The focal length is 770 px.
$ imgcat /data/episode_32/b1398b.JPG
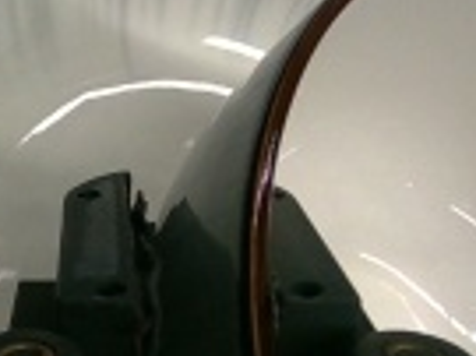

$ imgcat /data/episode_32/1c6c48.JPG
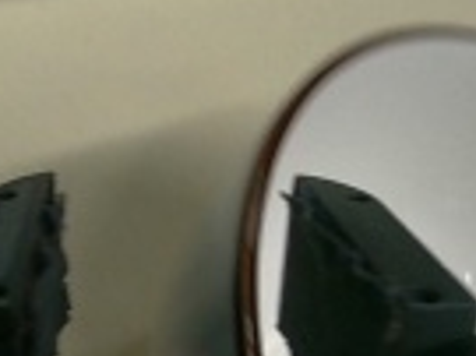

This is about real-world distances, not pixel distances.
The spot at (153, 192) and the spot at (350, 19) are 9 cm apart.
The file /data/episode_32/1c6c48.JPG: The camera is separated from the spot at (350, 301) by 9 cm.
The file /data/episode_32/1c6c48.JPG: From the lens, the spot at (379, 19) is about 24 cm away.
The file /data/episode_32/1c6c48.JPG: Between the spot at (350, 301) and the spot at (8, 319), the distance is 4 cm.
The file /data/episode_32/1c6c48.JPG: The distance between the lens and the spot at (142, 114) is 17 cm.
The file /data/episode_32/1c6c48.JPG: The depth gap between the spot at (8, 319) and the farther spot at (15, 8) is 9 cm.
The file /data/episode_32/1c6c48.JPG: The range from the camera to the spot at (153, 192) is 16 cm.
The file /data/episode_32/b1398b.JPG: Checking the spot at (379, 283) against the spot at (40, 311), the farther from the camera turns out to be the spot at (379, 283).
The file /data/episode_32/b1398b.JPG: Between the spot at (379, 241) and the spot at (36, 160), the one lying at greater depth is the spot at (379, 241).
